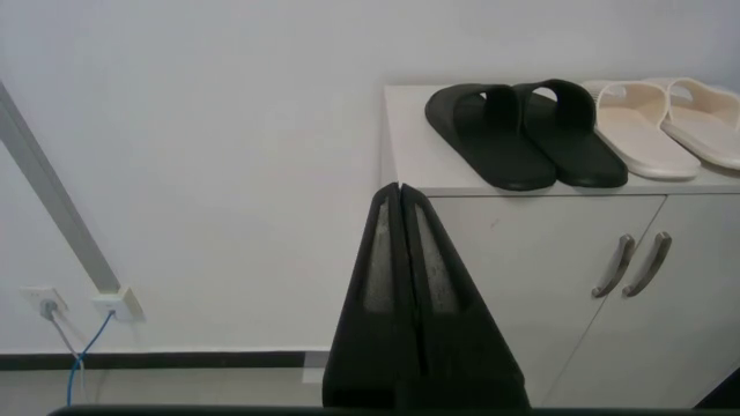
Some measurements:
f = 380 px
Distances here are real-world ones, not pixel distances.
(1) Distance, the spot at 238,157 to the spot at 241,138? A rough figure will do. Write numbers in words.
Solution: three centimetres
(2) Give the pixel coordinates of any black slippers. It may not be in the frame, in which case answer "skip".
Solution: 526,132
